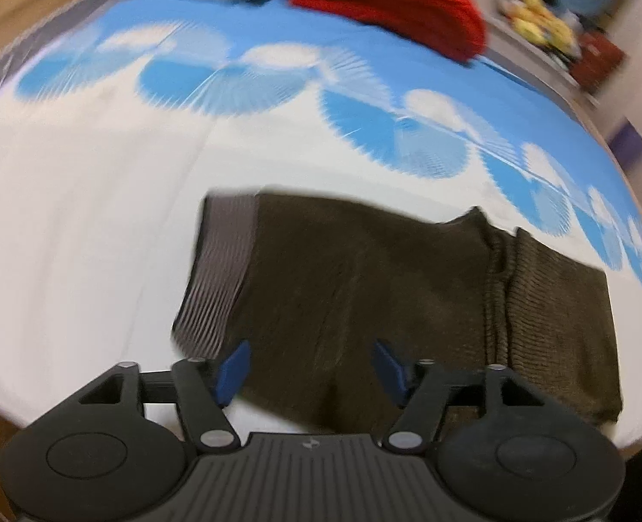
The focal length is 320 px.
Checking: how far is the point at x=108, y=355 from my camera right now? In camera coordinates, the point at x=108, y=355 has a depth of 232 millimeters.
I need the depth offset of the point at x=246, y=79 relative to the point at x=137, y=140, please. The extra depth of the point at x=246, y=79 over the point at x=137, y=140 is 118 millimeters.
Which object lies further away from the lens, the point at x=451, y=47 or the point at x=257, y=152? Out of the point at x=451, y=47 and the point at x=257, y=152, the one further from the camera is the point at x=451, y=47.
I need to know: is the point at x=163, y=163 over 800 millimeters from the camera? No.
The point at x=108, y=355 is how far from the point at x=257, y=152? The point at x=257, y=152 and the point at x=108, y=355 are 295 millimeters apart.
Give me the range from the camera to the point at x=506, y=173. The depth of the point at x=506, y=173 is 554 millimeters.
